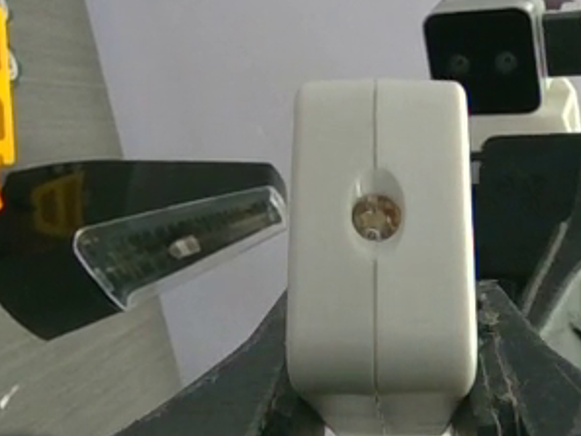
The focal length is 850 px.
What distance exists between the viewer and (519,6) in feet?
0.952

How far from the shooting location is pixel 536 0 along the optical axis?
0.963ft

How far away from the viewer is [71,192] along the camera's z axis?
642mm

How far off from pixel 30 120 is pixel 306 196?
0.661 metres

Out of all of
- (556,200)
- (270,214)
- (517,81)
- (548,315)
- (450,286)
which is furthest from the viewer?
(270,214)

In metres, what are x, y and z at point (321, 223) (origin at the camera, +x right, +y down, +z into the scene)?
(0.004, 0.001, 0.091)

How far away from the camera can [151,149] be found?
0.901 m

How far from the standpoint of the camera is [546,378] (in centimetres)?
9.2

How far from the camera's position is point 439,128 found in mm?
92

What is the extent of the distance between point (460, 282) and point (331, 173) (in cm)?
1.8

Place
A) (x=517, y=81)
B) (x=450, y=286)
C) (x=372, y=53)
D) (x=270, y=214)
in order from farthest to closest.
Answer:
(x=372, y=53) > (x=270, y=214) > (x=517, y=81) > (x=450, y=286)

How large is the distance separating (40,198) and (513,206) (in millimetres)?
448

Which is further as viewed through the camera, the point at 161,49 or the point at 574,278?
the point at 161,49

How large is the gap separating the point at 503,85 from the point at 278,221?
32.2 centimetres

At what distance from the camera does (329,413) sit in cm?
10.5

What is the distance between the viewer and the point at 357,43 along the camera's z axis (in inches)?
33.48

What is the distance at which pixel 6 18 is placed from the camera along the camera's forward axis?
71.0 cm

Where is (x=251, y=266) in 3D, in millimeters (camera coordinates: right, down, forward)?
(-36, 50, 886)

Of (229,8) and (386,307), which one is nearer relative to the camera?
(386,307)

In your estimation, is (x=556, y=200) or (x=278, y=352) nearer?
(x=278, y=352)

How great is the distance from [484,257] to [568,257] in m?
0.054

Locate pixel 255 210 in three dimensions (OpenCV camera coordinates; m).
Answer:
(-0.022, -0.006, 0.603)

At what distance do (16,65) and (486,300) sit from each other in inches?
25.39
